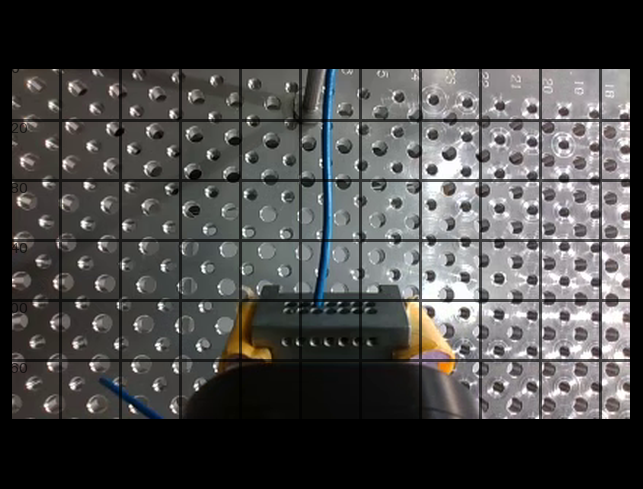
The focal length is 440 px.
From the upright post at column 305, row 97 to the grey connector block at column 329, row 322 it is 14.6 centimeters.
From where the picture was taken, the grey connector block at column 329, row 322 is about 11.7 centimeters away.
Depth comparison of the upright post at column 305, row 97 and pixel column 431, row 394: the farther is the upright post at column 305, row 97.
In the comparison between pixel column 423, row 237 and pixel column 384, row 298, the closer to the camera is pixel column 384, row 298.
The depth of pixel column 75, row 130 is 22.6 centimeters.
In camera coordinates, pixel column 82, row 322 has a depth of 22.0 centimeters.
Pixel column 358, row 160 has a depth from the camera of 24.4 centimeters.
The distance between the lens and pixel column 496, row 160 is 25.4 centimeters.
